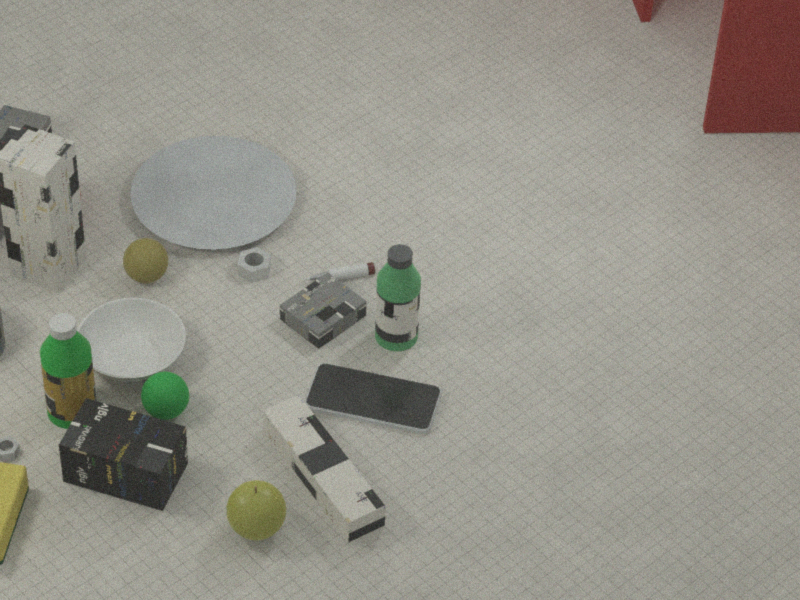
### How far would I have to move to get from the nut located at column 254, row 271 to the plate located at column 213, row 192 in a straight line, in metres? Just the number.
0.17

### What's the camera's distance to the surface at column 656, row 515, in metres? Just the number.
2.55

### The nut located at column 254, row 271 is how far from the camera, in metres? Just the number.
2.78

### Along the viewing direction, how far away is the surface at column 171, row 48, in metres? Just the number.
3.10

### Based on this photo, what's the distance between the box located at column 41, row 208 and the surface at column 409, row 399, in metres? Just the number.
0.50

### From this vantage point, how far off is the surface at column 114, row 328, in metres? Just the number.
2.71

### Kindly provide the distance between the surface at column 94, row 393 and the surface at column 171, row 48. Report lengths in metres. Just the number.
0.68

